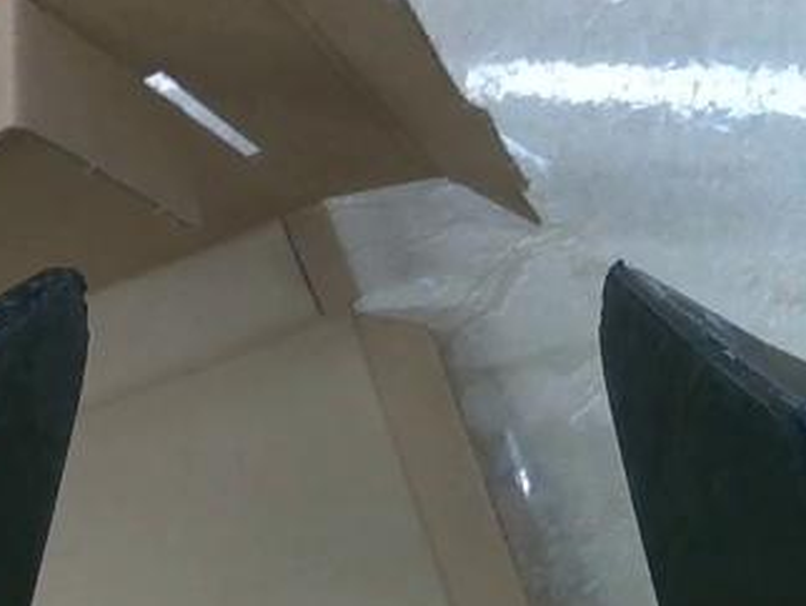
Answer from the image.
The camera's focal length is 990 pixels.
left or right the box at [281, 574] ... Left
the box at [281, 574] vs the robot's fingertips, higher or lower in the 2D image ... Lower
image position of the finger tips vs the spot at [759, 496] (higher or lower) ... Higher
